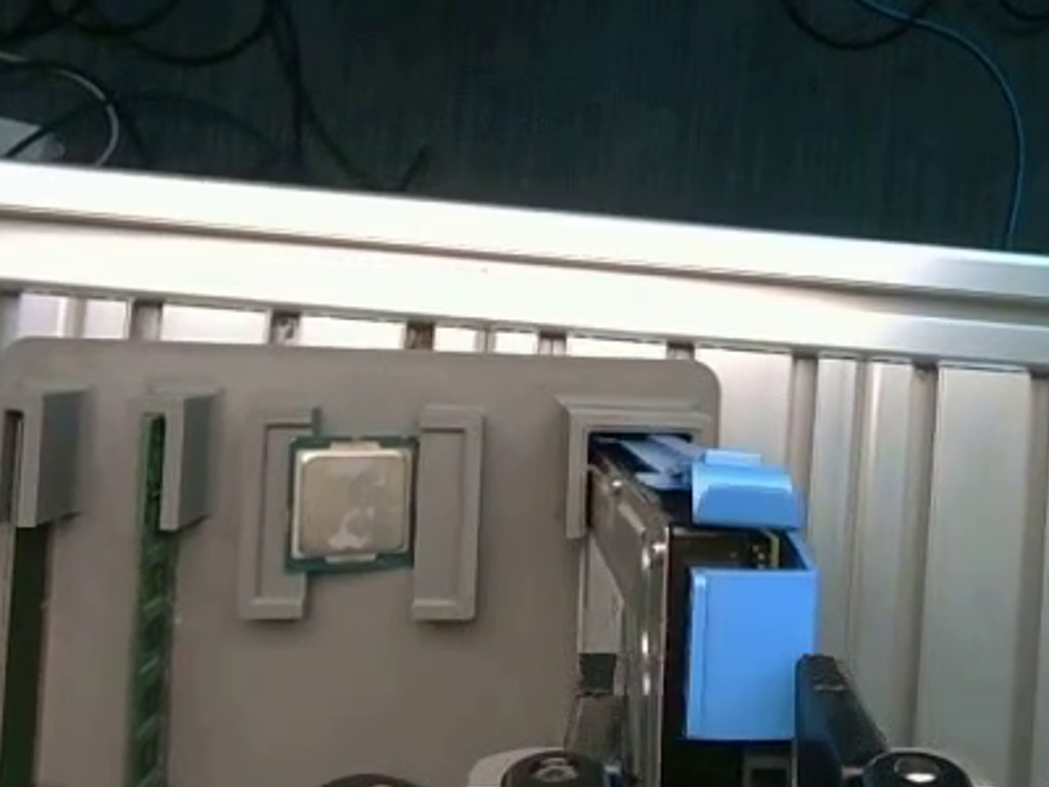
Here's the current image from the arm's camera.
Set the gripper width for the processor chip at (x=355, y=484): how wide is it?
~3.2 cm

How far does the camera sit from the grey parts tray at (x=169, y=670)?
~28.7 cm

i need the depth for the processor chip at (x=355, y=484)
~29.3 cm

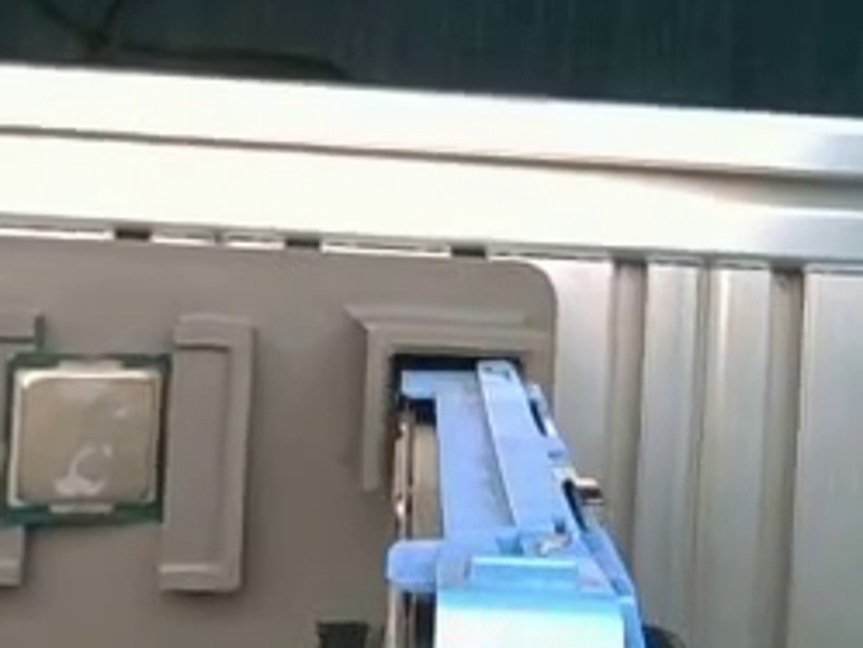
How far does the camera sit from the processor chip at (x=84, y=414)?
~30.4 cm

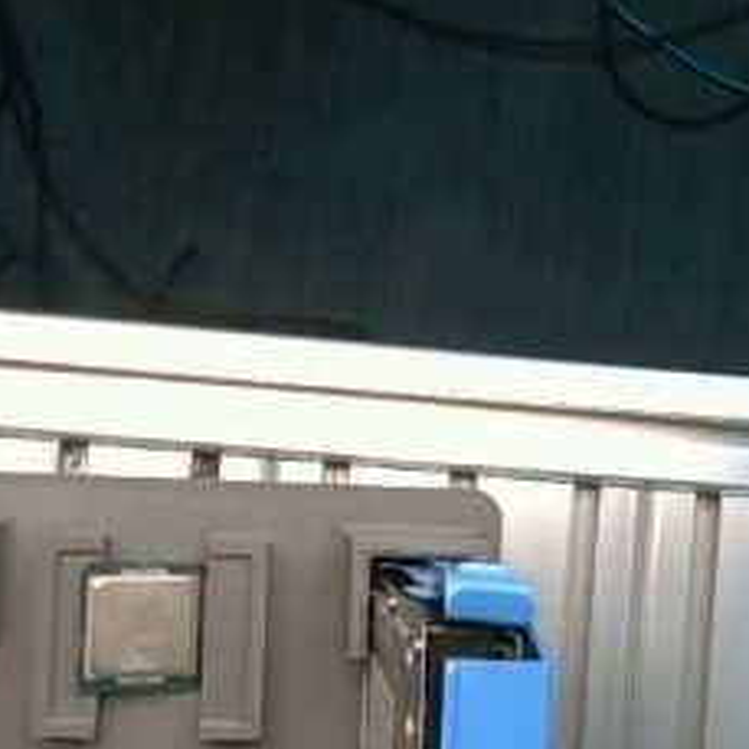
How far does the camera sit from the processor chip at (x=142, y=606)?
~37.7 cm

